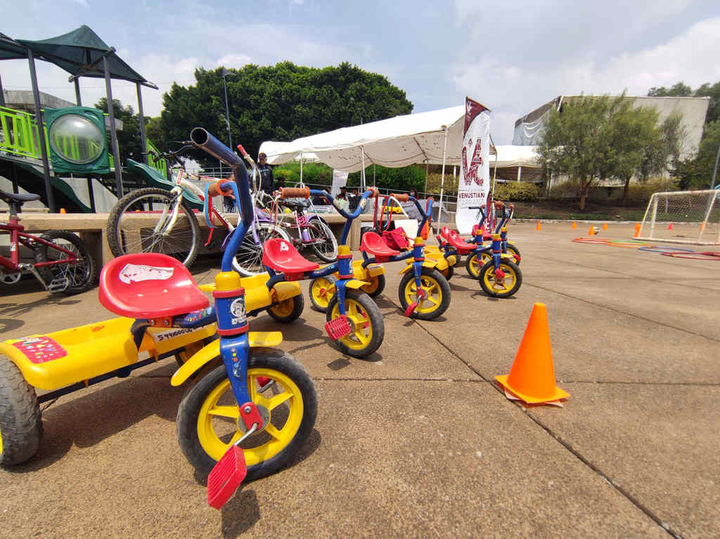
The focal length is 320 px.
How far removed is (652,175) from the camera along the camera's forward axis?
80.6 feet

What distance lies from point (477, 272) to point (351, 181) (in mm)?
21053

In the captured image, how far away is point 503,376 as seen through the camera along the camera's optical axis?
233 cm

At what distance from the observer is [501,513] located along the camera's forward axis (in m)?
1.29

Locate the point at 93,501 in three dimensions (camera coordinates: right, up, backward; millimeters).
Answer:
(-1116, -970, -1327)

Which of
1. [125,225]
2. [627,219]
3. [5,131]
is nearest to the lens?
[125,225]

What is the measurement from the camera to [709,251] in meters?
8.87

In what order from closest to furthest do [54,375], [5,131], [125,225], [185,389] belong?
[54,375] < [185,389] < [125,225] < [5,131]

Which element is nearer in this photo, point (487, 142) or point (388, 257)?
point (388, 257)

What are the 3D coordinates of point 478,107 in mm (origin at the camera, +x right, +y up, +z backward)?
(2994, 4087, -8023)

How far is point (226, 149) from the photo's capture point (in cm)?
118

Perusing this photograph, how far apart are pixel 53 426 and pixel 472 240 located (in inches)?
205

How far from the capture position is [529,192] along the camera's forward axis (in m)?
24.7

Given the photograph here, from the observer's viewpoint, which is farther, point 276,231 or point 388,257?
point 276,231

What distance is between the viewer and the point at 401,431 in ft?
5.81

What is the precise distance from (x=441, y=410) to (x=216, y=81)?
164 feet

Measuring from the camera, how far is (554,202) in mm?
24750

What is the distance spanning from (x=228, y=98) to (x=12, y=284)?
44819mm

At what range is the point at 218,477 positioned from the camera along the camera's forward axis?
1.24 metres

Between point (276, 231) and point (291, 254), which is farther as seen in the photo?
point (276, 231)

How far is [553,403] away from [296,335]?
2.14m

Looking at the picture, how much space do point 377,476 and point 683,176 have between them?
36.4m

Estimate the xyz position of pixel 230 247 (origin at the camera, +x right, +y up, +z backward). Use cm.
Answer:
(-62, 11, -152)
